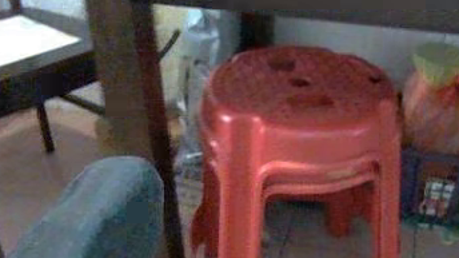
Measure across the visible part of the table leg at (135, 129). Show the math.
Actual size ~ 7.5 cm
Endpoints: (112, 134), (166, 124)
Size in pixels = sqrt((166 - 112)**2 + (134 - 124)**2) = 55 px
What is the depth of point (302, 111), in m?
0.75
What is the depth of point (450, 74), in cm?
110.3
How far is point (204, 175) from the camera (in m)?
0.95
